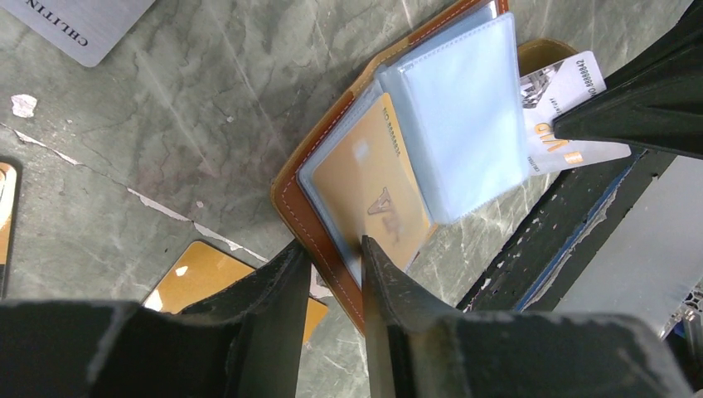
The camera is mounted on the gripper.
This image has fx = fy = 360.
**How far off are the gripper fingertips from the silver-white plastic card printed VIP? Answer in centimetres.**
11.0 centimeters

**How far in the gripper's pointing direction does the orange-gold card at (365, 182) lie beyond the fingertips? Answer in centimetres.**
2.0 centimeters

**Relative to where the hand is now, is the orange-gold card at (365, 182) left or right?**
right

